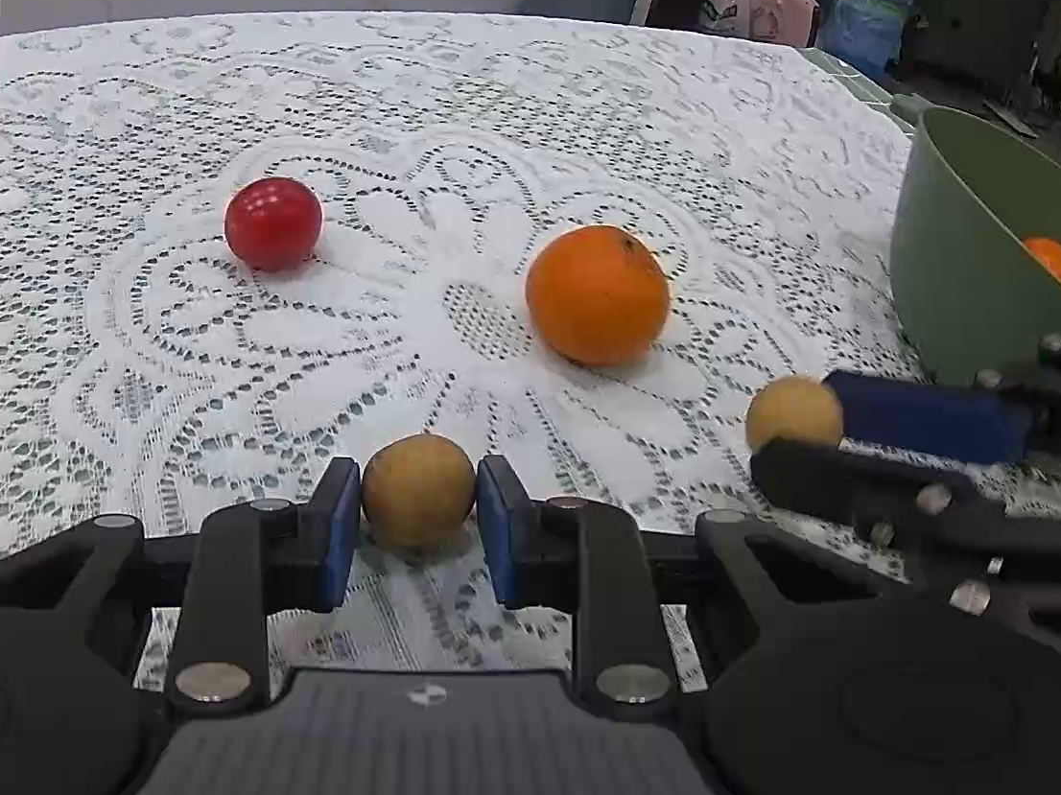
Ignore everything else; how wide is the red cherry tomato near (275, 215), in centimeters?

3.1 cm, roughly.

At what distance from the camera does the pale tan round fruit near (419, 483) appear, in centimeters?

About 14.4 cm.

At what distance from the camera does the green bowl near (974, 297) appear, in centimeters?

About 19.9 cm from the camera.

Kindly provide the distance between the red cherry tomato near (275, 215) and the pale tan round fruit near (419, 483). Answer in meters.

0.110 m

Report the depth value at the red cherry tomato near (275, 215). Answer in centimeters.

The camera is 22.1 cm from the red cherry tomato near (275, 215).

